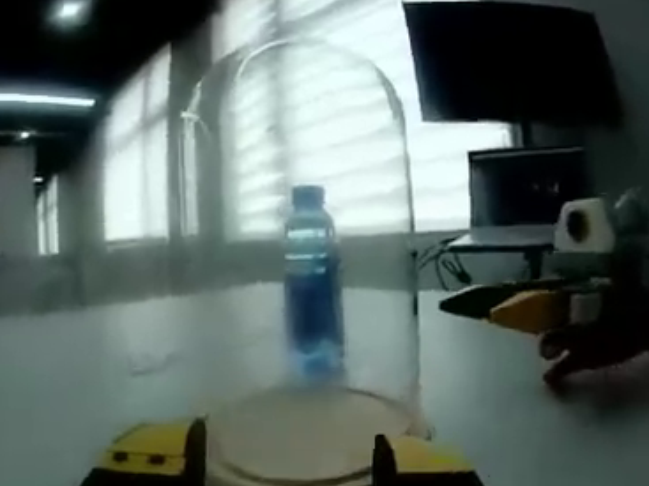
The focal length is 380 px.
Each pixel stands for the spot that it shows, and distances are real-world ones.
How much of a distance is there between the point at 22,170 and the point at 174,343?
15.463ft

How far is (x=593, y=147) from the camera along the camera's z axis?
92.9cm

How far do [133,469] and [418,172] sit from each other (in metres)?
1.431

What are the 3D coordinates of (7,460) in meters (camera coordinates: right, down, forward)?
(-0.247, 0.168, 0.175)

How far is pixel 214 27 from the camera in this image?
7.445ft

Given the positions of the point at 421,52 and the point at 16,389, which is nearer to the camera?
the point at 16,389

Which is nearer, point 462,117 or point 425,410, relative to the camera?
point 425,410

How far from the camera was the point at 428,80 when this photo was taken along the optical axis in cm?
94.8

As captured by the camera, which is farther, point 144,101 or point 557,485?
point 144,101

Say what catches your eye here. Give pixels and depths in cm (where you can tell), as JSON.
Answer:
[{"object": "laptop", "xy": [529, 191], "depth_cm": 94.6}, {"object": "dark monitor", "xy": [511, 59], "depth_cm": 88.5}, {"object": "blue Mizone bottle", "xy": [312, 288]}, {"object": "clear glass dome cover", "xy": [299, 211]}]

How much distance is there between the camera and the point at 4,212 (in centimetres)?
333.8

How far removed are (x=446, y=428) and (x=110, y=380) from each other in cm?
38.6

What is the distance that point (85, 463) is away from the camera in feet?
0.659

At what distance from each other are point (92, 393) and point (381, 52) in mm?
1612

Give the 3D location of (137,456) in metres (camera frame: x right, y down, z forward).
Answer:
(-0.047, 0.054, 0.075)

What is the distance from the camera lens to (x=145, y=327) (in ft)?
2.313

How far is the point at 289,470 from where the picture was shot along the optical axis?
0.198 metres

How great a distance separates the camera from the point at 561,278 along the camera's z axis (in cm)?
28.5
